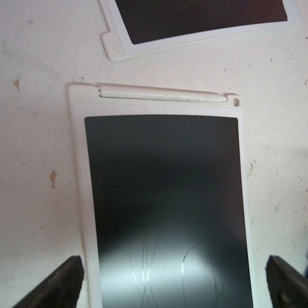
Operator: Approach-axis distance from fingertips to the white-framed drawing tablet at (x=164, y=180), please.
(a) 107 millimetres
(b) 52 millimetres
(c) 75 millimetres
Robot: c
